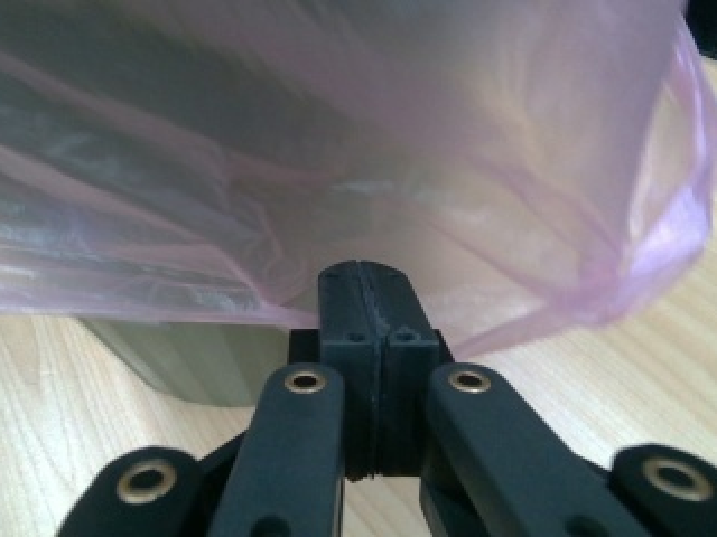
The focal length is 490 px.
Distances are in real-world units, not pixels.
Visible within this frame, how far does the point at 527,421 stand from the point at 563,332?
175 millimetres

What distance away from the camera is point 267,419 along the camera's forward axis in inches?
2.52

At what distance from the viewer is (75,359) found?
0.210m

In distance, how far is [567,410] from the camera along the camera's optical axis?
20.5cm

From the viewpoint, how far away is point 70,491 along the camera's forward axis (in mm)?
177

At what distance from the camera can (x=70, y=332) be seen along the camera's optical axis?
219mm

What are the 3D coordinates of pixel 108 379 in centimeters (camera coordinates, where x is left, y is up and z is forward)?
(11.0, -4.9, 20.5)

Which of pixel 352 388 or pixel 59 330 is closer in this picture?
pixel 352 388

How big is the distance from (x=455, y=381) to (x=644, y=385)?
176 millimetres

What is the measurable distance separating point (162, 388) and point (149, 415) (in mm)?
12

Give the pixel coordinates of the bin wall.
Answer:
[180,359]

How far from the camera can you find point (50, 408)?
0.196m

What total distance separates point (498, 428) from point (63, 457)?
189 millimetres

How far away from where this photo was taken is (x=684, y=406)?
0.208 metres

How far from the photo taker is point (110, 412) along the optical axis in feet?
0.642

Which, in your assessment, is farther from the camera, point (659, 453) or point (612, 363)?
point (612, 363)

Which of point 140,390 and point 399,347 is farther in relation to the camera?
point 140,390

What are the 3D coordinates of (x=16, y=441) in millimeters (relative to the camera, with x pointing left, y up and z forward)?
(140, -71, 186)
